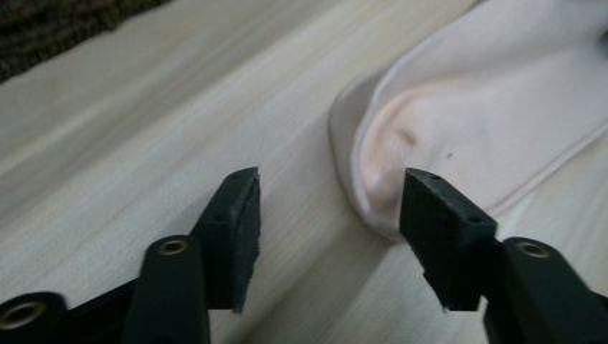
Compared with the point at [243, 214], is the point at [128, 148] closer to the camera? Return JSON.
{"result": false}
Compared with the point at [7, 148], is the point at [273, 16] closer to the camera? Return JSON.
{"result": false}
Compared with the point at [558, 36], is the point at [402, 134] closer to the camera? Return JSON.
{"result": true}
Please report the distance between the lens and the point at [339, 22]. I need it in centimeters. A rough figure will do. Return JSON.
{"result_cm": 16}
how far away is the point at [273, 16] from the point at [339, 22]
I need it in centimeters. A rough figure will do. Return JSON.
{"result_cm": 3}
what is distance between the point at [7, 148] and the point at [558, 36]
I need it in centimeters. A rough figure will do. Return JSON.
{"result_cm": 25}
